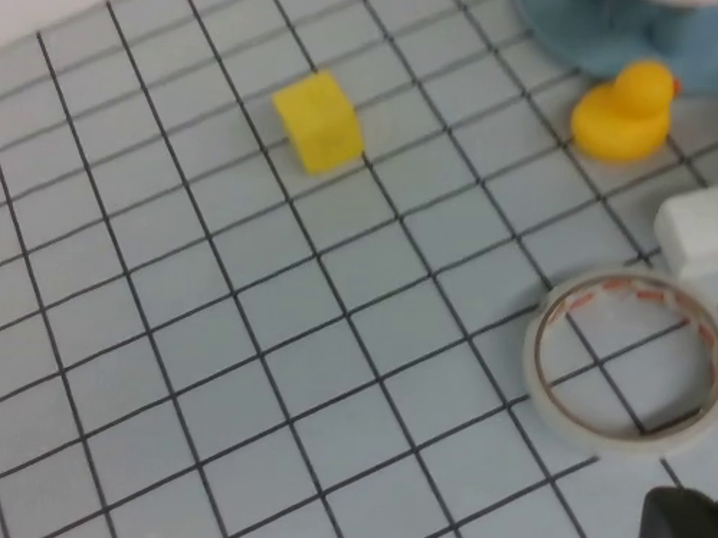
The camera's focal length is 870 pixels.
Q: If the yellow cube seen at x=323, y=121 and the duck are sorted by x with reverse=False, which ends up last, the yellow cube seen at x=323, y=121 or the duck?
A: the duck
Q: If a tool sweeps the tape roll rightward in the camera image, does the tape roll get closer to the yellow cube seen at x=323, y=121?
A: no
